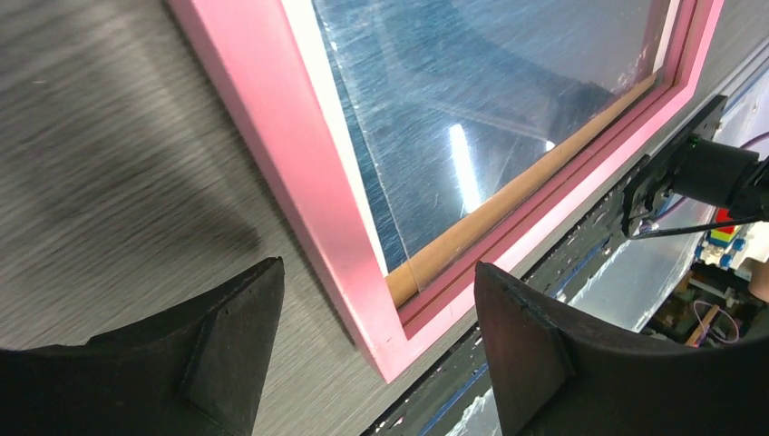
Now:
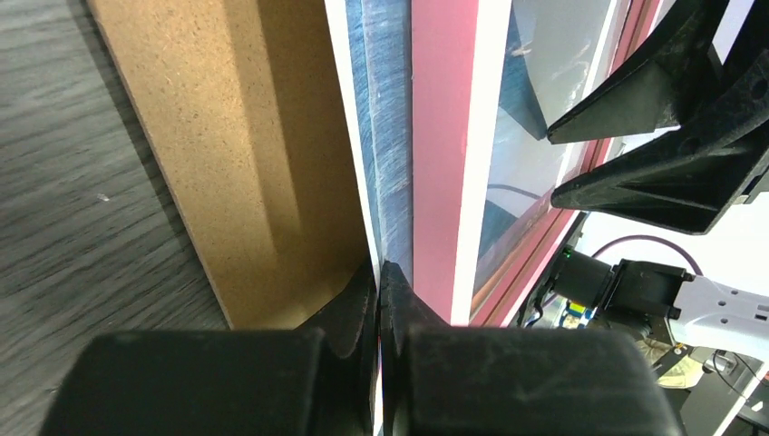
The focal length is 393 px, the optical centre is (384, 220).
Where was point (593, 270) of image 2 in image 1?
[730, 158]
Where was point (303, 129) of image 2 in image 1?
out of view
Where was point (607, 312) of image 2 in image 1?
[745, 205]
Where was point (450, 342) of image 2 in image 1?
on the gripper
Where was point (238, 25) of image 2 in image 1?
out of view
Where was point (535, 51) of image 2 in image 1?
out of view
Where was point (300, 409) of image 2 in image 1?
on the gripper
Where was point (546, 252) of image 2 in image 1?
[646, 113]
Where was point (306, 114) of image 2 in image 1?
out of view
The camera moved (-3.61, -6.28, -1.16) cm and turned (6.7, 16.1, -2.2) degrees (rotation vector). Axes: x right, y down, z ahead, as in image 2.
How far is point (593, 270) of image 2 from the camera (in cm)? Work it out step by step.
Same point in image 1: (730, 158)
Lens distortion: small
Without the rotation = (730, 158) rotated by (-6.7, -16.1, 2.2) degrees = (568, 220)
Shift in y = 220 - 270 = -50 px
Pixels from centre = 220 - 220 = 0 px
Depth = (focal length * move down - pixels from centre * move ahead) / shift = (393 * (-6.28) - 0 * (-1.16)) / (-50) = (-2468.04 - 0) / (-50) = -2468.04 / (-50) = 49.4 cm
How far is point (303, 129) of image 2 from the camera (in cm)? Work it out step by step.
Same point in image 1: out of view, so can't triangulate
Depth: about 10.3 cm
